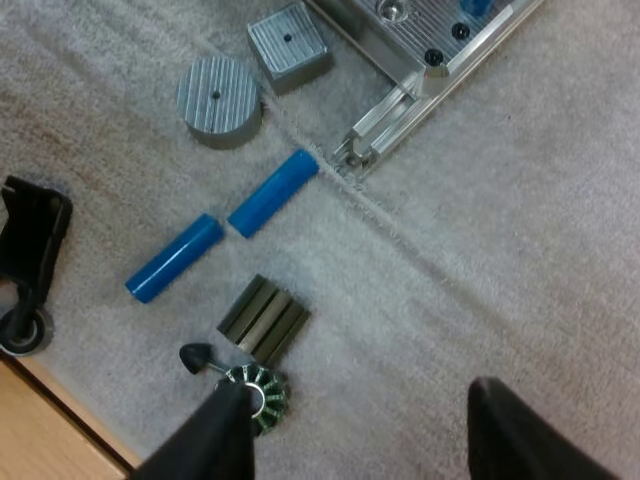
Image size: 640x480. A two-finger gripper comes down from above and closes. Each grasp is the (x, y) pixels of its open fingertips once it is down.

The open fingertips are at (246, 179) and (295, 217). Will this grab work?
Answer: Yes

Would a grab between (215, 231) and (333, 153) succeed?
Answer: No

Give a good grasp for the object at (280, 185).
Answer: [[254, 171], [299, 215]]

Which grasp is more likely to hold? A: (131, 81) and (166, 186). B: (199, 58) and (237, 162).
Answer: B

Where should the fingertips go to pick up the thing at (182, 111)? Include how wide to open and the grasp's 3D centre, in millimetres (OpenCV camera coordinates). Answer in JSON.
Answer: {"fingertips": [[173, 111], [270, 104]], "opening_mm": 61, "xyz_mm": [-67, -90, 387]}

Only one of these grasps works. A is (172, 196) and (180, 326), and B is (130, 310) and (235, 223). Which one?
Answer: A

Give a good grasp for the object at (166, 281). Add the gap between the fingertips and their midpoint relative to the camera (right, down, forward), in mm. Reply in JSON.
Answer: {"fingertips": [[155, 236], [199, 282]], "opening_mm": 40, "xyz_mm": [-92, 6, 375]}

